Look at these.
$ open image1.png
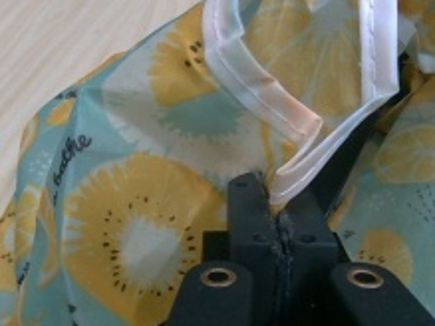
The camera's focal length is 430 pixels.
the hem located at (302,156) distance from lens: 98 mm
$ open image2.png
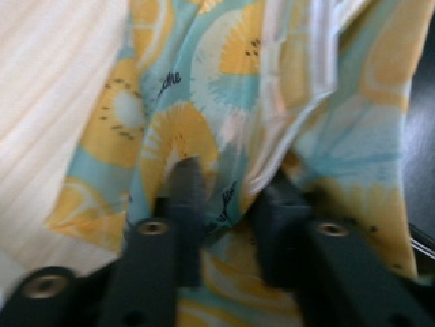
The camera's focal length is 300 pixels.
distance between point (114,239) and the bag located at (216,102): 59 mm
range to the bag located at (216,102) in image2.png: 98 mm
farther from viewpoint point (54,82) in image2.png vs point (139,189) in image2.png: Point (54,82) in image2.png
